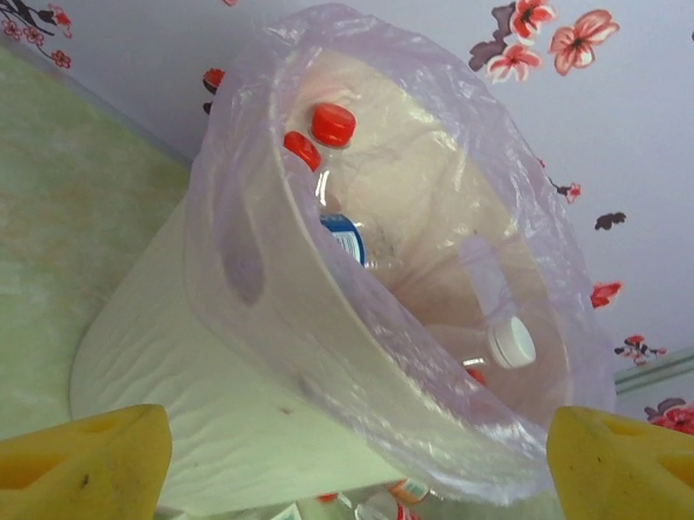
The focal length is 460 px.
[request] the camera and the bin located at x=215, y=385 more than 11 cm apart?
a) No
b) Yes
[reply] b
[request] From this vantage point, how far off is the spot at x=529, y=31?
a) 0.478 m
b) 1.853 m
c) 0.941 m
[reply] a
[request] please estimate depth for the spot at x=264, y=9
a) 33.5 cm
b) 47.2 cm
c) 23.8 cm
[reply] b
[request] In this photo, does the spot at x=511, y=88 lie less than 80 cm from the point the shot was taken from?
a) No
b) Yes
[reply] b
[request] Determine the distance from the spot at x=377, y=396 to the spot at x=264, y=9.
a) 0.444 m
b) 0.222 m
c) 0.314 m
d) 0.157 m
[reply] a
